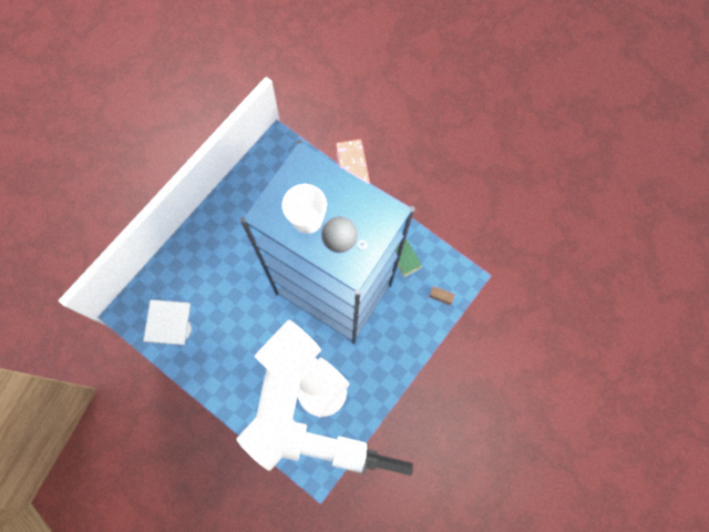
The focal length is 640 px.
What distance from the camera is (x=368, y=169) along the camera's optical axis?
8.620 feet

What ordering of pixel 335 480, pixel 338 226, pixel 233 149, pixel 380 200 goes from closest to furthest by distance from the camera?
pixel 338 226 → pixel 380 200 → pixel 335 480 → pixel 233 149

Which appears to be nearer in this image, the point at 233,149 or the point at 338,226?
the point at 338,226

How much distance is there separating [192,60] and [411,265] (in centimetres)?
154.5

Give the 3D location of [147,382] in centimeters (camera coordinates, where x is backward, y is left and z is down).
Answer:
(-239.0, 76.9, 43.5)

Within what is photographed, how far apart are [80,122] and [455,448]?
1.99 meters

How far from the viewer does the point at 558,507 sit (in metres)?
2.29

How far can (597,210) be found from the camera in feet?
8.51

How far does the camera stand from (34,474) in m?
2.20

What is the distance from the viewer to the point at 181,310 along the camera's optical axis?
167.2 cm

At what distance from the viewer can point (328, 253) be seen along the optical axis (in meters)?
1.19

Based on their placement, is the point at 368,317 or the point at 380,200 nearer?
the point at 380,200

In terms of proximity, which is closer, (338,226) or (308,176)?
(338,226)

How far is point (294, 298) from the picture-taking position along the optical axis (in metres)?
1.79

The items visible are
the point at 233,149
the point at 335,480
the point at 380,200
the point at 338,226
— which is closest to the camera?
the point at 338,226

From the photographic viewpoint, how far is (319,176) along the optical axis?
4.028ft

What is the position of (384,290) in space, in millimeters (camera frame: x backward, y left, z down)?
(-1797, -85, 70)

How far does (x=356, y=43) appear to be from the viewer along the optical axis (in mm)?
2781

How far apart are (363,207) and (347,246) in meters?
0.11

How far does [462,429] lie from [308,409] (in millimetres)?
876

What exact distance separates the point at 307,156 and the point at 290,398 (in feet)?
1.69

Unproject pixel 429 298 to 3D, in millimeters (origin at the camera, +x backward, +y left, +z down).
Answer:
(-1810, -211, 92)

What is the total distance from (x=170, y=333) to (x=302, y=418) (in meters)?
0.42
